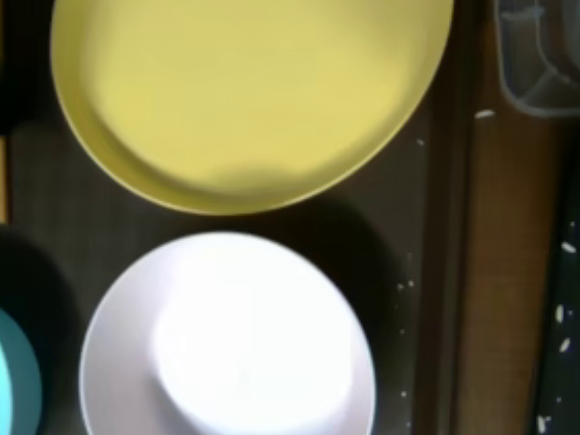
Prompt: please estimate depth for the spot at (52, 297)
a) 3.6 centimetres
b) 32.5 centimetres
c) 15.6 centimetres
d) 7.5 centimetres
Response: b

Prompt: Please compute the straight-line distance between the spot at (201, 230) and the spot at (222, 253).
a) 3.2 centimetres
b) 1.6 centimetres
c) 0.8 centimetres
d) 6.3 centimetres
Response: a

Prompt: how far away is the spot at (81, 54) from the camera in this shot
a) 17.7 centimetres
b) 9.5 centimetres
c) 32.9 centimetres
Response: c

